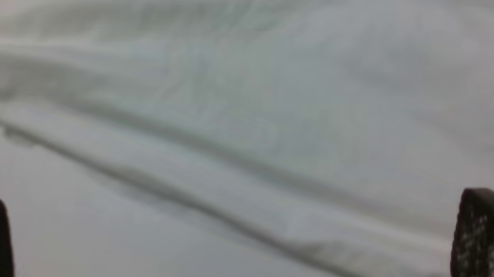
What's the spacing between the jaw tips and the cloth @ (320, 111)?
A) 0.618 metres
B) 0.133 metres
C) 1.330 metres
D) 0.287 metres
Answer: D) 0.287 metres
